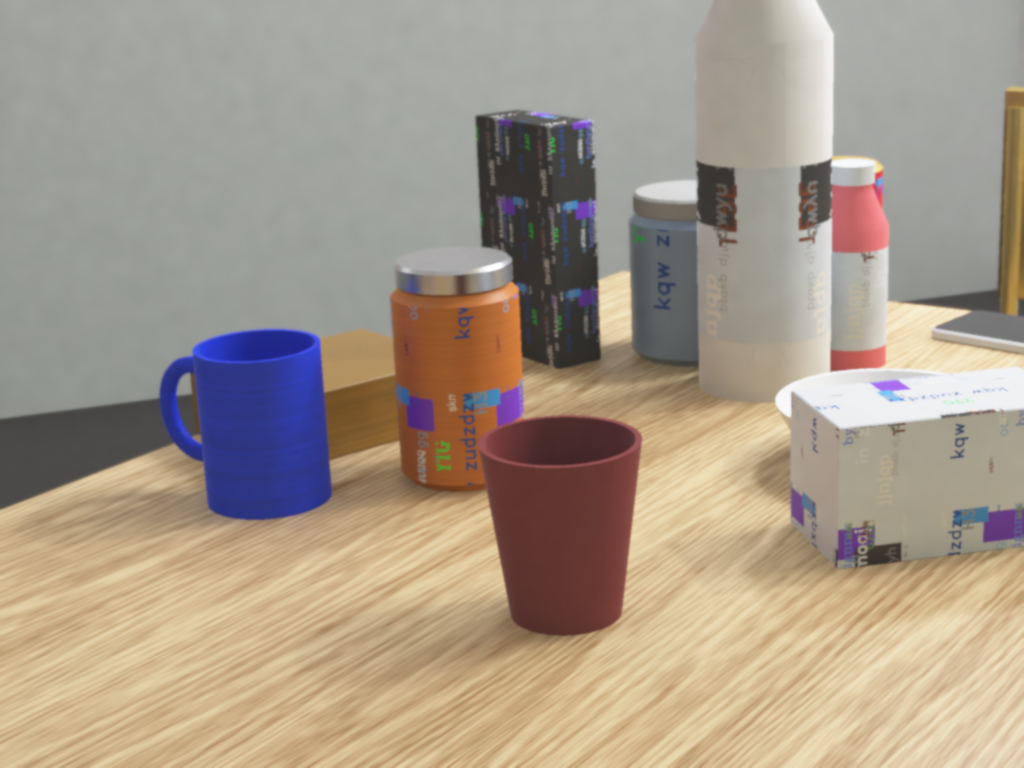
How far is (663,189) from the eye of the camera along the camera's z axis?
122.8cm

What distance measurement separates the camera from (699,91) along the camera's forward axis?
43.52 inches

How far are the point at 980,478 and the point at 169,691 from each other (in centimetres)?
40.9

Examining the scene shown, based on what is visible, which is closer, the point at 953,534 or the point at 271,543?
the point at 953,534

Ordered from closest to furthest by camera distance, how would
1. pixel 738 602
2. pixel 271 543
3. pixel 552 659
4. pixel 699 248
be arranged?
pixel 552 659 < pixel 738 602 < pixel 271 543 < pixel 699 248

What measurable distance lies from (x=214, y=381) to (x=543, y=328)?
1.120 ft

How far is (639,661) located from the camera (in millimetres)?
772

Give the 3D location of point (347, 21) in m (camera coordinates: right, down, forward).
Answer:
(-0.400, -0.882, 4.191)

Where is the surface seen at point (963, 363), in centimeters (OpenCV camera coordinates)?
(31.4, -1.4, 119.7)

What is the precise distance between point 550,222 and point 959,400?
0.400m

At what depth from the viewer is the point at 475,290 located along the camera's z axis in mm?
959

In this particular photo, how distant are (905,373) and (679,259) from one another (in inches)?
7.91

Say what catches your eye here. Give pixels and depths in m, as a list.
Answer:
- bottle (857, 269): 1.168 m
- box (909, 467): 0.853 m

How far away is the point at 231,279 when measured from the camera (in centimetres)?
426.8

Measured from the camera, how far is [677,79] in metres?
4.498

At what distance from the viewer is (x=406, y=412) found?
990mm

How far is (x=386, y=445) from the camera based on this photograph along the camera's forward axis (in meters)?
1.080

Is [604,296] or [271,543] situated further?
[604,296]
